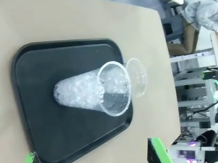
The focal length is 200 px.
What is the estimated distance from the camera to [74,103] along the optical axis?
0.373 meters

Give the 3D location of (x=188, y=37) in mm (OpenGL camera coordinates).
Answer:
(964, 527, -2251)

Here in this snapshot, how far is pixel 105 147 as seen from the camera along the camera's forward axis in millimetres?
516

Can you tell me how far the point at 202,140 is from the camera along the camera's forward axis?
2.583 metres

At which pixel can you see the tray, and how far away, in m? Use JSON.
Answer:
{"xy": [34, 119], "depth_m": 0.372}

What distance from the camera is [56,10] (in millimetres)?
451

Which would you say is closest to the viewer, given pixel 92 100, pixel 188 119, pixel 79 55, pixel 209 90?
pixel 92 100

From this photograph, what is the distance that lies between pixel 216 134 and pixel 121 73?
257.2cm

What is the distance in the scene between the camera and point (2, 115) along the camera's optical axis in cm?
32.4

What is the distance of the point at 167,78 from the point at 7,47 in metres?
0.676

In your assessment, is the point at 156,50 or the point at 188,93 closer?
the point at 156,50

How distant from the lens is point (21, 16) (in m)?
0.378

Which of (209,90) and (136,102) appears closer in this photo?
(136,102)

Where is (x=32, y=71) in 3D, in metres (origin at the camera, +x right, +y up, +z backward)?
(-0.153, 0.020, -0.383)

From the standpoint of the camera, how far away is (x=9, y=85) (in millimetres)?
342

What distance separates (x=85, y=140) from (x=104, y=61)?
8.63 inches

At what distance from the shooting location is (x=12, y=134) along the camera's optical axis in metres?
0.332

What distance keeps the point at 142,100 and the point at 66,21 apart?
367 mm
